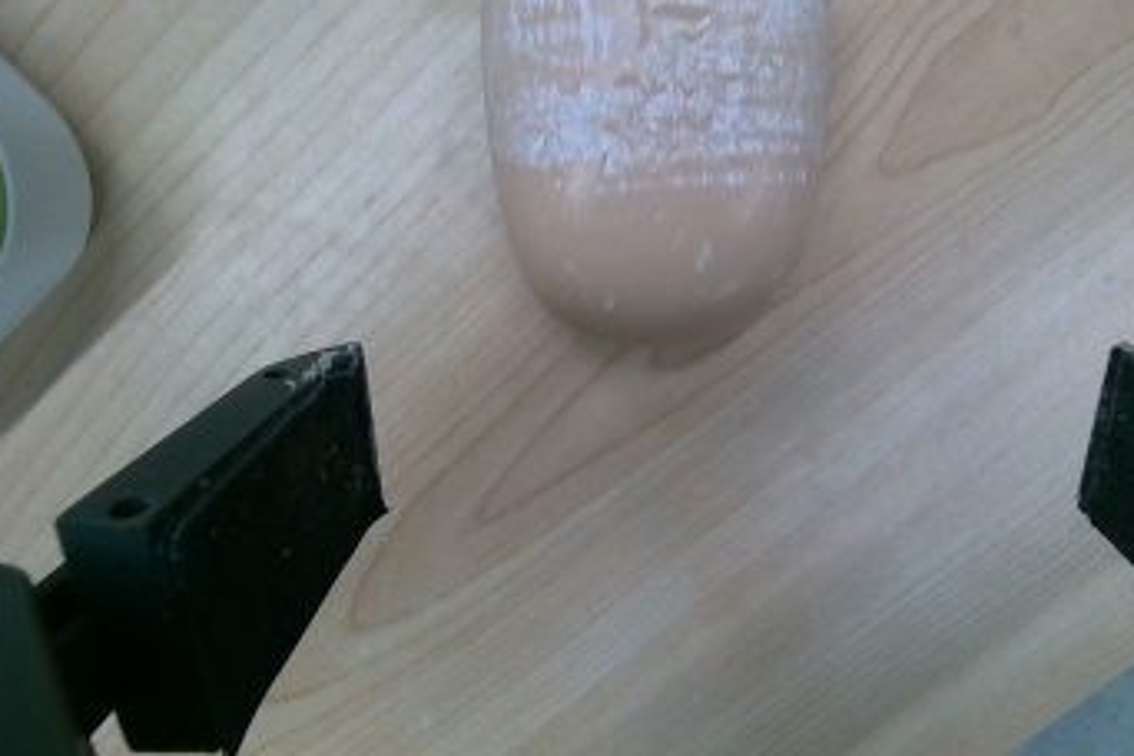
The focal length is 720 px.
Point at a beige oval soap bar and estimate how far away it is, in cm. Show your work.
Pixel: (654, 58)
Endpoints: (492, 152), (820, 152)
Apparent span = 820 - 492 = 328 px
Actual span ≈ 5.4 cm
Distance = focal length * actual span / apparent span = 720 * 5.4 / 328 = 11.9 cm
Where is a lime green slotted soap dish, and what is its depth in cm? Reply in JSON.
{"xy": [21, 187], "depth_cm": 11.4}
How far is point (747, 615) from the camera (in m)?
0.161
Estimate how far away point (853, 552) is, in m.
0.158
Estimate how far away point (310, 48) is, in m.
0.135
